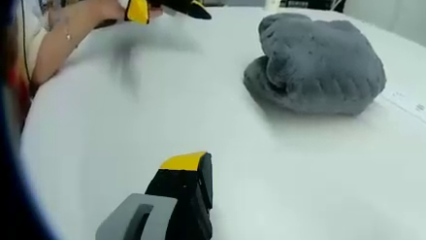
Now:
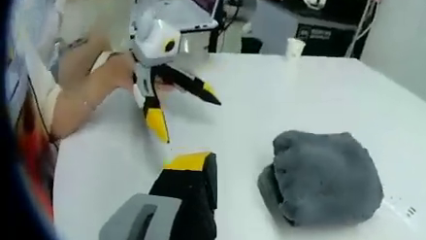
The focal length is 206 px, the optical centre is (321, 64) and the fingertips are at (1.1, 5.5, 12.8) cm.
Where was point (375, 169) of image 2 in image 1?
[373, 50]
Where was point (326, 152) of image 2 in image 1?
[319, 27]
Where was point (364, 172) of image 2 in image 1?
[362, 45]
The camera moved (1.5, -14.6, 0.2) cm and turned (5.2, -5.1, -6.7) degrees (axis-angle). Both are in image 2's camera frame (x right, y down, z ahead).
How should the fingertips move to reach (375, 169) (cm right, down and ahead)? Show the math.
Same point in image 1: (373, 50)
Lens distortion: too large to triangulate
Depth: about 26.9 cm
Right of the camera: about 7.9 cm
Down from the camera: about 15.6 cm
Offset = (right, down, depth) - fingertips = (7.9, 15.6, 26.9) - (1.1, 5.5, 12.8) = (6.8, 10.1, 14.1) cm
Would the fingertips close on that exact spot? no
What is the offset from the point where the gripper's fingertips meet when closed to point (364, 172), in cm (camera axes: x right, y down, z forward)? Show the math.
Same point in image 1: (362, 45)
Lens distortion: too large to triangulate
Depth: about 24.8 cm
Right of the camera: about 5.8 cm
Down from the camera: about 14.7 cm
Offset = (right, down, depth) - fingertips = (5.8, 14.7, 24.8) - (1.1, 5.5, 12.8) = (4.7, 9.2, 12.0) cm
Would the fingertips close on that exact spot? no
